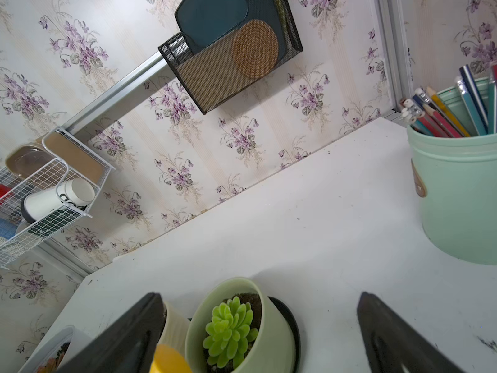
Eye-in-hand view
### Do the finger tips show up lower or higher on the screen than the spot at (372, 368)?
Higher.

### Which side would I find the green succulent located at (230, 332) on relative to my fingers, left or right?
Left.

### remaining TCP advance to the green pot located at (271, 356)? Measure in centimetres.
5.3 cm.

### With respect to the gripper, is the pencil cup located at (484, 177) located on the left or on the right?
Right.

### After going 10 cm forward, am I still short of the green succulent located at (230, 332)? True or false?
False.

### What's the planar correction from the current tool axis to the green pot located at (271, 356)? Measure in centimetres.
Right: 1.4 cm; down: 14.7 cm.

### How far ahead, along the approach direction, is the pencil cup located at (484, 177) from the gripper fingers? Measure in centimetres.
10.3 cm.

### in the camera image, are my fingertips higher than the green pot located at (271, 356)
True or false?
True.

